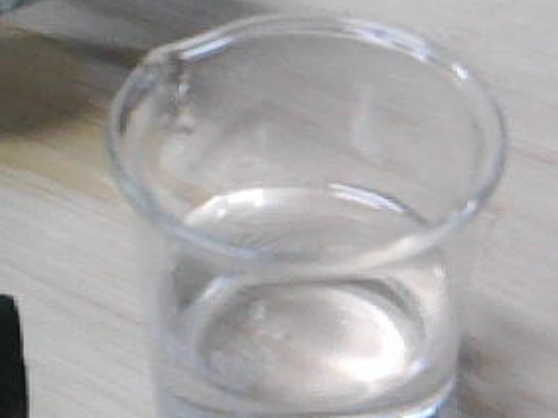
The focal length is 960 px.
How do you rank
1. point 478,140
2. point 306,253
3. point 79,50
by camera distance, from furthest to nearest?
point 79,50, point 478,140, point 306,253

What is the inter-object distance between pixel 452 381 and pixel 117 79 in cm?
11.1

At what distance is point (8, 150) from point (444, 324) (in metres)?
0.099

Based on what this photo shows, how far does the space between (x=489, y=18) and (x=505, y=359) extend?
11.4cm

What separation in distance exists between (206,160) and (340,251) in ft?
0.127

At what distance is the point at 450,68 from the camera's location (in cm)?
23.1

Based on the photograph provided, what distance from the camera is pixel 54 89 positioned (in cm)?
22.7

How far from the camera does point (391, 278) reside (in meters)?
0.180

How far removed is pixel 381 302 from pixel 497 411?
29mm

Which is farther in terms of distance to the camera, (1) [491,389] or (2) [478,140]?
(2) [478,140]

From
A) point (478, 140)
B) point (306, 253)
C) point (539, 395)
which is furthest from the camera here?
point (478, 140)

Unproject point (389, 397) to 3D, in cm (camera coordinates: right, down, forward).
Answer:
(1.8, 3.0, 16.1)

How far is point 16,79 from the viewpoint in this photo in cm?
23.0

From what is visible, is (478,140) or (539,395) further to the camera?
(478,140)

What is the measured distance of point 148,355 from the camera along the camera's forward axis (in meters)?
0.169

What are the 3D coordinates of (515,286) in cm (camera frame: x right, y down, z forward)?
(4.4, 1.5, 17.8)

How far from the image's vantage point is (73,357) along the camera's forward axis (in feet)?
0.554

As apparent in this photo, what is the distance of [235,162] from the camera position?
0.674ft

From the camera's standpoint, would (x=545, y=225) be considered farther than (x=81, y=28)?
No

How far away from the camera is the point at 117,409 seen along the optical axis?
0.529 feet

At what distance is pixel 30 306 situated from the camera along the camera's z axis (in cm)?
17.8

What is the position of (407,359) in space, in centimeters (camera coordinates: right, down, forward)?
(2.2, 2.5, 16.6)

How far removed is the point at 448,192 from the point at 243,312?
0.168 feet
